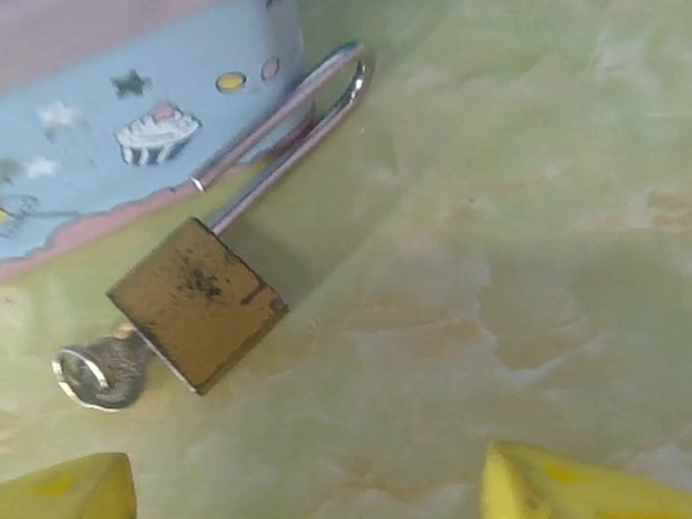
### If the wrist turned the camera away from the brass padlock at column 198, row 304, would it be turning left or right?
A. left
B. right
B

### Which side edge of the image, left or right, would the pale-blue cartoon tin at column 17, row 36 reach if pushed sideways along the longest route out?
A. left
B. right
B

